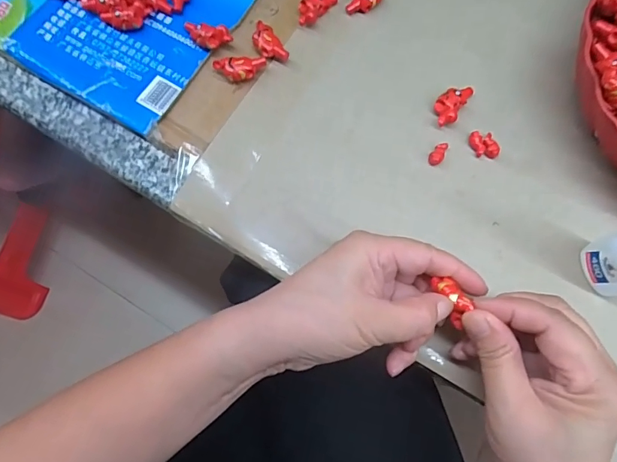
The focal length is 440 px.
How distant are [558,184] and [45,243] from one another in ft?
3.50

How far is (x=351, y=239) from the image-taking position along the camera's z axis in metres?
0.24

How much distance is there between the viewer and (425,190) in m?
0.30

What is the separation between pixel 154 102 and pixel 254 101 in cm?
7.4

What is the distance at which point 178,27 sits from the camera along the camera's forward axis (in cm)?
34.7

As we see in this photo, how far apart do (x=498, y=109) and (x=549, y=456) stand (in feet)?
0.75

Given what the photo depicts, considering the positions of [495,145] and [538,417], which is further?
[495,145]

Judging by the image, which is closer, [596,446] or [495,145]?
[596,446]

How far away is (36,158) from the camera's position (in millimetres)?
902

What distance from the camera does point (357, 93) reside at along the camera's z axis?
325 mm

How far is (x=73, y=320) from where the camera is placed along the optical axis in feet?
3.66

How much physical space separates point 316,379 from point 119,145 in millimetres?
224

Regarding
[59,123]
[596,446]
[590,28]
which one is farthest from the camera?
[59,123]

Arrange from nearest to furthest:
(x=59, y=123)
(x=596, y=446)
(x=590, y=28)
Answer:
(x=596, y=446) → (x=590, y=28) → (x=59, y=123)

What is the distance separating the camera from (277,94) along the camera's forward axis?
327mm

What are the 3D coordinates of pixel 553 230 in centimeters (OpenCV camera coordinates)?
(16.0, 0.0, 28.5)

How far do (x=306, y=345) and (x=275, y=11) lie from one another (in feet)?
0.88

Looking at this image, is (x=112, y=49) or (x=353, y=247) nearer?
(x=353, y=247)

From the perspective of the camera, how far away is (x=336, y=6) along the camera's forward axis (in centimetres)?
35.0

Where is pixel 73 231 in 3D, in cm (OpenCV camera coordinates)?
(-56.1, 0.1, 104.0)

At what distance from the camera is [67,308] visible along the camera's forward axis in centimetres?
109.8

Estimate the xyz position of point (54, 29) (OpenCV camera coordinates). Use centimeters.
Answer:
(-20.2, -16.0, 34.6)

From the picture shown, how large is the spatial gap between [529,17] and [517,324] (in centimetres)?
25.7
